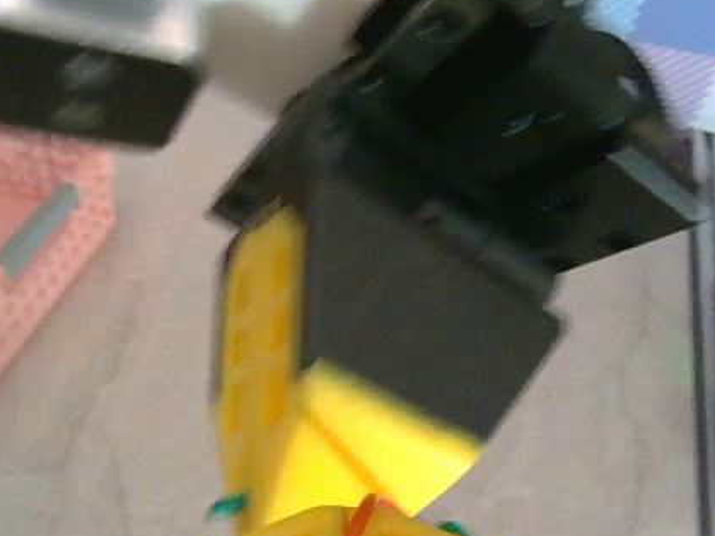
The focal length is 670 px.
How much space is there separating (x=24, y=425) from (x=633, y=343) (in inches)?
16.03

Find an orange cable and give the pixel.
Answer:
(355,531)

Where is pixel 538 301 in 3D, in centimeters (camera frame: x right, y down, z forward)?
(3.4, 0.6, 12.8)

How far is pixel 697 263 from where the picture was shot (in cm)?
54.1

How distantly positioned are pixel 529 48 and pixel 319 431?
0.070 meters

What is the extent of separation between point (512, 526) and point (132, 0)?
34.3 cm

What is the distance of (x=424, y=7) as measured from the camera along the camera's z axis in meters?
0.113

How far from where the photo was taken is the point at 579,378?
451 mm

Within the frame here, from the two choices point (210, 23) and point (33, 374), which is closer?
point (210, 23)

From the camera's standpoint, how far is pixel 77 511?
0.361 m

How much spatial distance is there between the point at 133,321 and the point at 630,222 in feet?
1.296

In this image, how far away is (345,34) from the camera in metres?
0.138

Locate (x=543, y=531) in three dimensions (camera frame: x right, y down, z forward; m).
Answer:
(0.104, 0.148, 0.371)

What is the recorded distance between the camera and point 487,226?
0.131 m

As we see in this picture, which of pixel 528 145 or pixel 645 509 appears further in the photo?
pixel 645 509

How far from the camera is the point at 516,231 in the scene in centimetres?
13.6

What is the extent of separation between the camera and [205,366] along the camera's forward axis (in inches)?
17.22

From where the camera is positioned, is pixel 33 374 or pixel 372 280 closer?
pixel 372 280
